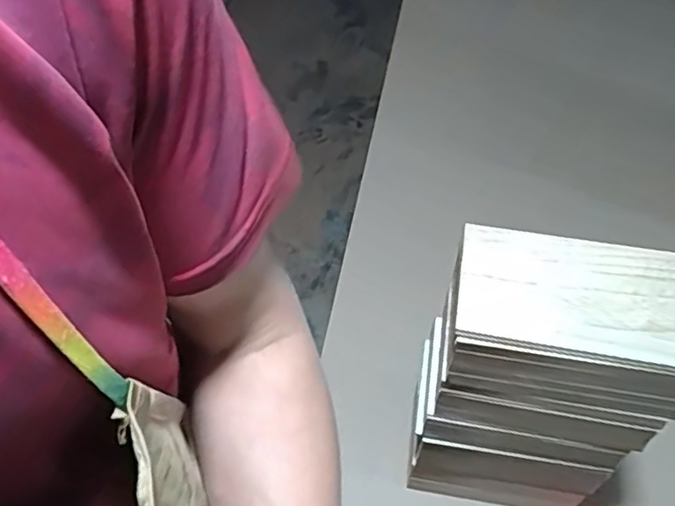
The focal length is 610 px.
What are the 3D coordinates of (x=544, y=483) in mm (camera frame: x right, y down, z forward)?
(191, 214, 568)

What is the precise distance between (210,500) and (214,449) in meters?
0.032

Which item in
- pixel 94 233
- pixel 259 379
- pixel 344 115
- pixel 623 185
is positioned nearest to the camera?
pixel 94 233

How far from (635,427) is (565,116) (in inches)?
36.89

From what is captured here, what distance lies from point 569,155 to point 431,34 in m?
0.402

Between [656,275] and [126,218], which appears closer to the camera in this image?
[126,218]

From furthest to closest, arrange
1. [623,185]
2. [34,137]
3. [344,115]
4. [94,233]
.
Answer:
1. [344,115]
2. [623,185]
3. [94,233]
4. [34,137]

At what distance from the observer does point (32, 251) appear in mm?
179

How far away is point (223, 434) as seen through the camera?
339 mm

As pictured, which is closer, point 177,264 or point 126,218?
point 126,218

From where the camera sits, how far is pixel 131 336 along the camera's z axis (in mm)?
237

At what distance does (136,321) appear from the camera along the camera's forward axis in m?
0.238

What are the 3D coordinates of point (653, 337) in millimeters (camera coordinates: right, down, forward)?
(209, 56, 412)

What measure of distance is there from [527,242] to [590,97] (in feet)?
2.965

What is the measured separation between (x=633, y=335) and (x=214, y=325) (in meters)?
0.277

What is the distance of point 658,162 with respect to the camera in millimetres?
1207

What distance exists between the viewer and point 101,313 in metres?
0.215

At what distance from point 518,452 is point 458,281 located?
0.187 metres

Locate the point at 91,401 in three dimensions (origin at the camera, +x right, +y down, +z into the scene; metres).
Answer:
(-0.094, 0.056, 0.224)

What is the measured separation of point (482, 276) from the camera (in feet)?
1.451

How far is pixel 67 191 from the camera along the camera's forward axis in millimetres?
183

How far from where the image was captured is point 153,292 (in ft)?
0.815

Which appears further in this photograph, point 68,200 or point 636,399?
point 636,399
